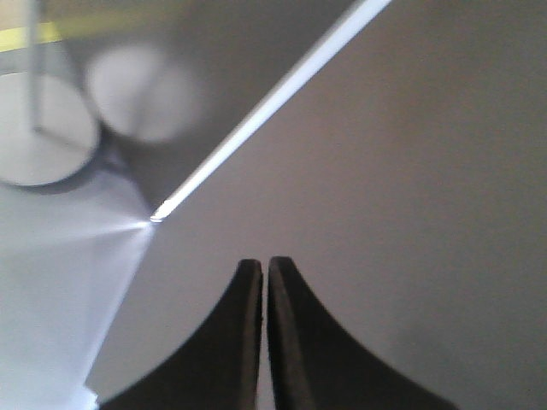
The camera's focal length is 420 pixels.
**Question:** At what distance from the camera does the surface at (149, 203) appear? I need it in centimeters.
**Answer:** Around 103.0 centimeters.

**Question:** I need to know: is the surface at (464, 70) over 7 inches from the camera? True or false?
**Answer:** true

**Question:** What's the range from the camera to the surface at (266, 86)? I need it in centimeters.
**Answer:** Roughly 49.8 centimeters from the viewpoint.

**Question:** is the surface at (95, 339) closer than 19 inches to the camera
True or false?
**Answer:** false

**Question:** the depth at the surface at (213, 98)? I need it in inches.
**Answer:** Estimated at 23.8 inches.

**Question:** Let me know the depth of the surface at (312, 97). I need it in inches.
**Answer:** The camera is 17.3 inches from the surface at (312, 97).

